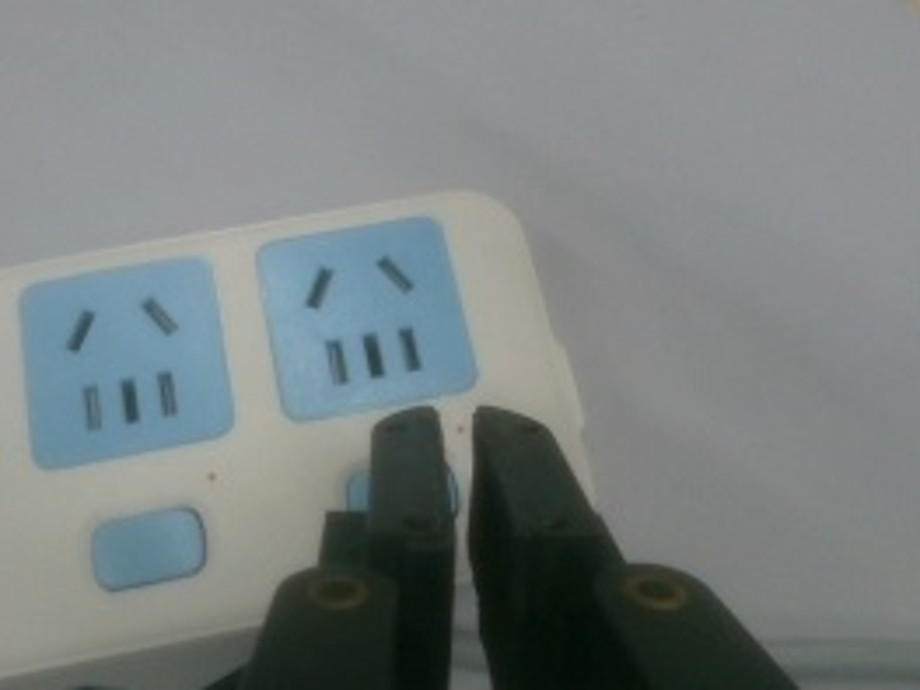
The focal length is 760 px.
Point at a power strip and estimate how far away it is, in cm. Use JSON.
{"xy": [5, 471], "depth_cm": 12.5}
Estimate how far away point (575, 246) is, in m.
0.172
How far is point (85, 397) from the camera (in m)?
0.129
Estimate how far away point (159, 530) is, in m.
0.124
